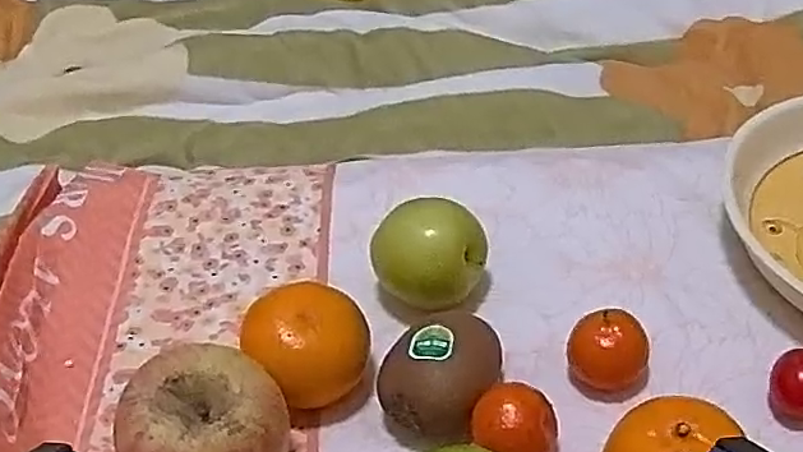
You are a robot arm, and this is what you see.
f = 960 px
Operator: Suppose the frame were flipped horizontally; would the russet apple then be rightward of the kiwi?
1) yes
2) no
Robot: 1
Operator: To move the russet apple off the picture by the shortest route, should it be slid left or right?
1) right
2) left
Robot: 2
